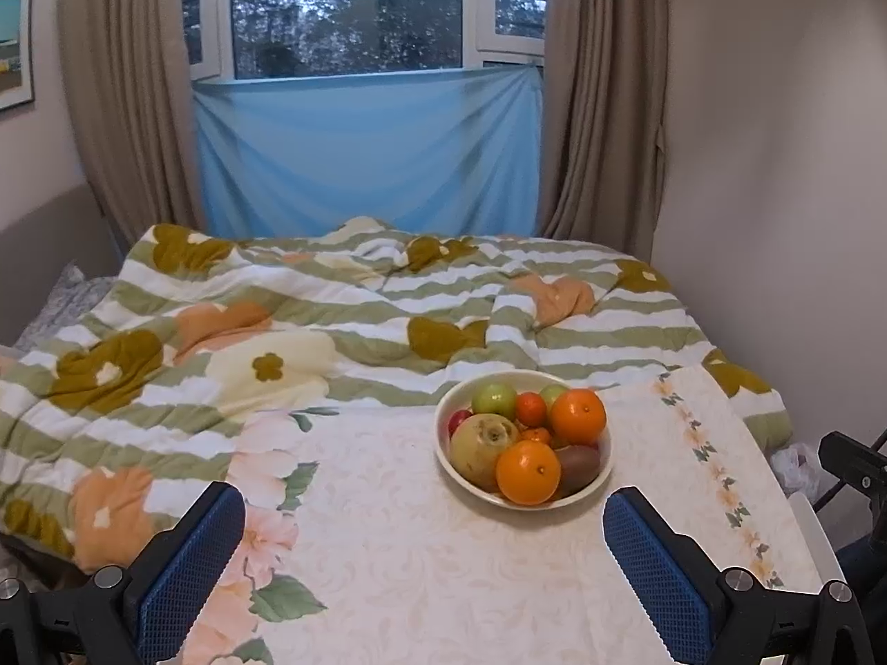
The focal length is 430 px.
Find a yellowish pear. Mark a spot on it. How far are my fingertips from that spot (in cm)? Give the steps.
Where the fingertips would meet: pixel (426, 476), depth: about 13.1 cm
Yellowish pear: pixel (485, 445), depth: about 39.1 cm
Ahead = object depth - fingertip depth = 39.1 - 13.1 = 26.0 cm
Right of the fingertips: about 5.4 cm
Down from the fingertips: about 4.0 cm
Distance = sqrt(ahead^2 + right^2 + down^2) = sqrt(26.0^2 + 5.4^2 + 4.0^2) = 26.9 cm
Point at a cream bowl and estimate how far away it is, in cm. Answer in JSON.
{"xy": [595, 482], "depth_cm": 38.4}
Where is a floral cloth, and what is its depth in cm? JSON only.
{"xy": [430, 620], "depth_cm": 31.4}
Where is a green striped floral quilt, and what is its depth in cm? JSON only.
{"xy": [326, 330], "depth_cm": 90.1}
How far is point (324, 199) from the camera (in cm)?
151.9
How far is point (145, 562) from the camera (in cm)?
6.9
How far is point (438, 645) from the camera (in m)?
0.296
